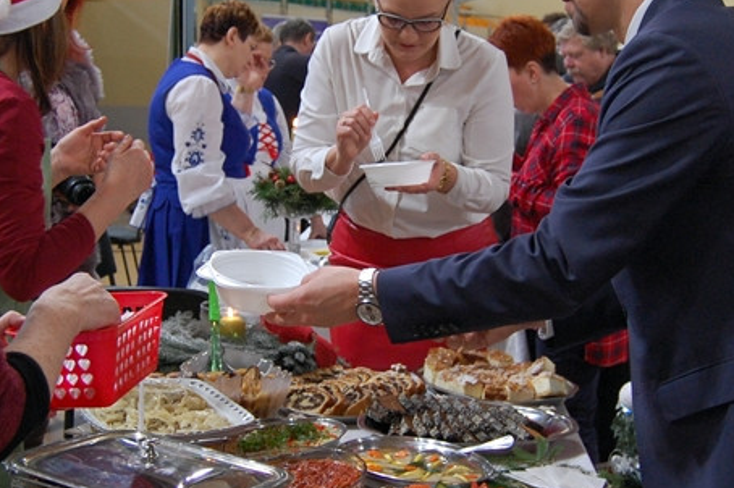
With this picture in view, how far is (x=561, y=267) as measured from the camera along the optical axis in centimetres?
163

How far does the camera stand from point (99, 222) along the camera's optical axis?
2.14 meters

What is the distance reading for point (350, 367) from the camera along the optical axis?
8.77 feet

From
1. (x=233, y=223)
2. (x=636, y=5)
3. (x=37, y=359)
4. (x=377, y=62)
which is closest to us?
(x=37, y=359)

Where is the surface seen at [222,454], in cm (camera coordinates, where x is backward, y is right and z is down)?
(-171, -21, 31)

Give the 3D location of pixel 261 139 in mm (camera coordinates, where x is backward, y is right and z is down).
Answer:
(-5800, -522, -513)

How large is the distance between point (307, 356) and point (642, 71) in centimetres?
125

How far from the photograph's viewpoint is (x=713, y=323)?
61.4 inches

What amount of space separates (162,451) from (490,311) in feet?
1.68

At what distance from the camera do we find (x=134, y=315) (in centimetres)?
174

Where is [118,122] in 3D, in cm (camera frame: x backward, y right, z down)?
(-1057, -223, -110)

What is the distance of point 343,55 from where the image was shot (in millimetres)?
3091

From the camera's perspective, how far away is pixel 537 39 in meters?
4.70

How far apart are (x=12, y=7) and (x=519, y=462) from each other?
122cm

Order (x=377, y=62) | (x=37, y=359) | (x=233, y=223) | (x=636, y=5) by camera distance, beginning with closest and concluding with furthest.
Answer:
(x=37, y=359) < (x=636, y=5) < (x=377, y=62) < (x=233, y=223)

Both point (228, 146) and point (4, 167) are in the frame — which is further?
point (228, 146)

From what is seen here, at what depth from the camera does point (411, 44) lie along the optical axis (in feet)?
9.73

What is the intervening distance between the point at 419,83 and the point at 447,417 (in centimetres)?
108

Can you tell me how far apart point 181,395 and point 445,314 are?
67 centimetres

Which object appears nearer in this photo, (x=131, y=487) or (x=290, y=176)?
(x=131, y=487)

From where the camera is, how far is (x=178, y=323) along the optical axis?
9.11 ft

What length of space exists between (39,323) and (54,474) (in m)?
0.23

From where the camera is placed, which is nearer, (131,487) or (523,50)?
(131,487)
